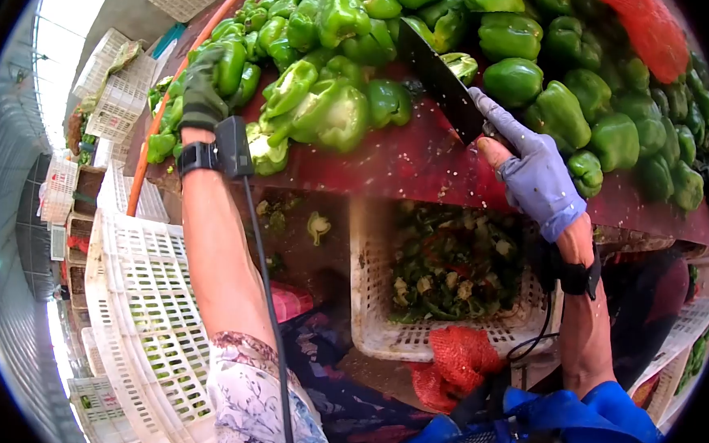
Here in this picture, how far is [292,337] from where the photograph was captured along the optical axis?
15.95 inches

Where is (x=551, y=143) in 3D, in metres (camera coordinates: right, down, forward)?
(0.180, -0.069, 0.166)

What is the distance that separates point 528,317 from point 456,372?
222mm

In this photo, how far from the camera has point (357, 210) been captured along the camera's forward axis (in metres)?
0.408

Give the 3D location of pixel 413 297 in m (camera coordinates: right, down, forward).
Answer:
(0.140, 0.180, 0.562)

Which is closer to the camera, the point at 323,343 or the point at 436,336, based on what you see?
the point at 436,336

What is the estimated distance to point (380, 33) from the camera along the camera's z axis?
0.886 feet

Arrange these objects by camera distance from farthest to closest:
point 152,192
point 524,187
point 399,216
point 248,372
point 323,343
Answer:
point 152,192 → point 399,216 → point 323,343 → point 524,187 → point 248,372

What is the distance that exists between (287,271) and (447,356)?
571 millimetres

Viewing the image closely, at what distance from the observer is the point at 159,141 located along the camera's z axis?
1.466ft

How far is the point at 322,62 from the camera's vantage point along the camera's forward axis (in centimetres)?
32.9

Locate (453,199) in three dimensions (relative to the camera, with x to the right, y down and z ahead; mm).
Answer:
(125, -28, 296)

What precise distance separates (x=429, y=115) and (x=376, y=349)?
368 mm

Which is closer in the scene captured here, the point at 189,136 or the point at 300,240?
the point at 189,136

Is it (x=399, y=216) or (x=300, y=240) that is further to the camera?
(x=300, y=240)

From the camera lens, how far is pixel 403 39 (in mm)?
289

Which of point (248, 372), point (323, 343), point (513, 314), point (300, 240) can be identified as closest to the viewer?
point (248, 372)

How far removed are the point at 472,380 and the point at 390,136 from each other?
380 millimetres

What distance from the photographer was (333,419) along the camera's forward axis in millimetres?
347

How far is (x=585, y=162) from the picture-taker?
19.8 centimetres

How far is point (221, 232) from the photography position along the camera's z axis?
216 millimetres

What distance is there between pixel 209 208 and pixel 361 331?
0.988 ft

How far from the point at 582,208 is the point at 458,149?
178mm
